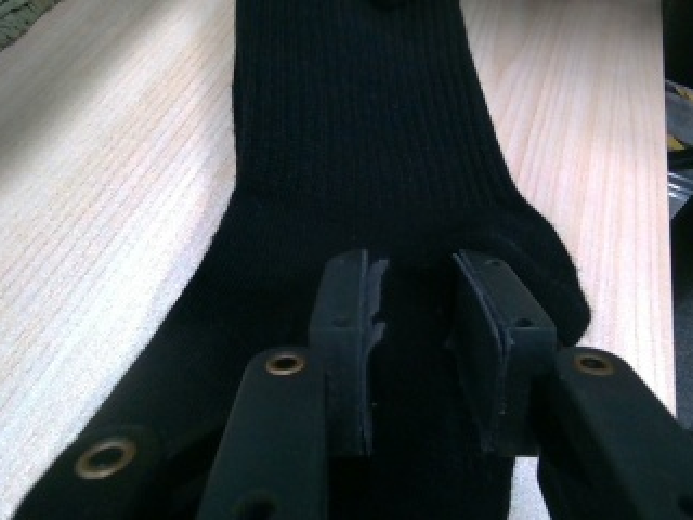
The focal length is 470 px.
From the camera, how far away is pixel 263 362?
0.069m

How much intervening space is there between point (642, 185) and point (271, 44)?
0.130 meters

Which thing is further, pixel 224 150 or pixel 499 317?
pixel 224 150

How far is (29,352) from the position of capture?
0.098 m

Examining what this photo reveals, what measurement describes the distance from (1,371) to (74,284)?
0.070ft

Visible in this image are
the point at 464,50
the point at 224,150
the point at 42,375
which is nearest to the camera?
the point at 42,375

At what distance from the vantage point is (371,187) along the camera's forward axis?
11.8 centimetres

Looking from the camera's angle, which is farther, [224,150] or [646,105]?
[646,105]

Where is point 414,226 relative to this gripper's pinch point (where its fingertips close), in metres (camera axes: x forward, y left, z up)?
(-0.001, -0.001, 0.015)

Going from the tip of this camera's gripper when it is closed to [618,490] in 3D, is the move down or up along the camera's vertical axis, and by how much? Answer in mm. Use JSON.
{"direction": "down", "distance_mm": 17}

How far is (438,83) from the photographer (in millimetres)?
149

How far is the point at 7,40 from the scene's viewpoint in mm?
129

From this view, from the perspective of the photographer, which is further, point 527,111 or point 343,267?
point 527,111

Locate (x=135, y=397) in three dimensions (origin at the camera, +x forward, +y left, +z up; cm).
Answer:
(8.2, 3.6, -2.3)

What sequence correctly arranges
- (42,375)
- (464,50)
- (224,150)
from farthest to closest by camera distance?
(464,50) > (224,150) > (42,375)

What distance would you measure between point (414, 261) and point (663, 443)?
0.059m

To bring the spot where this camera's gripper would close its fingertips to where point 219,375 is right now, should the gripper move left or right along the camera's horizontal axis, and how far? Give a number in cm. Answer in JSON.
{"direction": "left", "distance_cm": 3.8}

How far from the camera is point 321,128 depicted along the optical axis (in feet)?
0.414

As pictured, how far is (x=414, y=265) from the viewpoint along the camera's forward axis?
10.3 cm

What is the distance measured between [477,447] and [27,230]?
0.108 metres

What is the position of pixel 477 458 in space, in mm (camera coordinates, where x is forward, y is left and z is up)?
(86, -25, -37)

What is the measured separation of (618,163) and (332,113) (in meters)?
0.103

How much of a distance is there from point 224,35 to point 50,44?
47 millimetres

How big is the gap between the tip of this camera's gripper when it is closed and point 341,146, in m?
0.043

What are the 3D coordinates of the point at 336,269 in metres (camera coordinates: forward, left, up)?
(0.091, 0.002, -0.002)

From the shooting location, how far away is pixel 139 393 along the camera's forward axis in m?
0.082

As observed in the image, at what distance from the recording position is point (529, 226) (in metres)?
0.120
